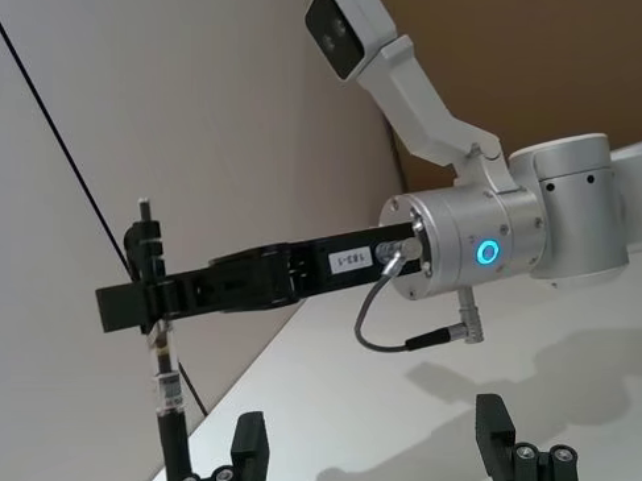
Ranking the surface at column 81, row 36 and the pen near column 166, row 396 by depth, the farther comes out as the surface at column 81, row 36.
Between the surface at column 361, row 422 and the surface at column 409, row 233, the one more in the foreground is the surface at column 409, row 233.
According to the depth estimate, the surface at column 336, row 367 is 54.8 centimetres from the camera.
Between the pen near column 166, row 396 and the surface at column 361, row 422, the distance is 27.5 centimetres.
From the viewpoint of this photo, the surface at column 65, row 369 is 41.9 centimetres away.
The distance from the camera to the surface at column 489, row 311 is 56.3 centimetres.
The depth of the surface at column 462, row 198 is 27.6 centimetres.
